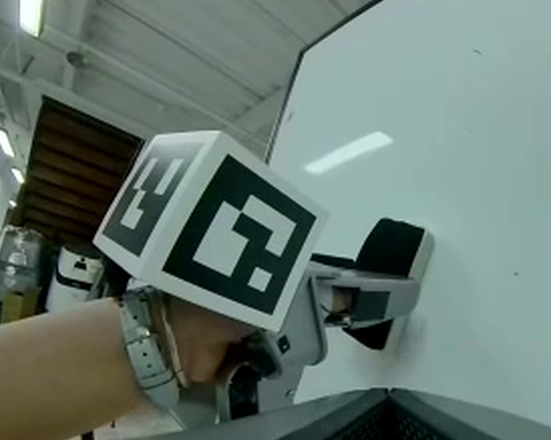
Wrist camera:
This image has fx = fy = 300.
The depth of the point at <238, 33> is 78.4 inches.
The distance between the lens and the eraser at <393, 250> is 9.2 inches.
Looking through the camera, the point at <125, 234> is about 5.5 inches away.
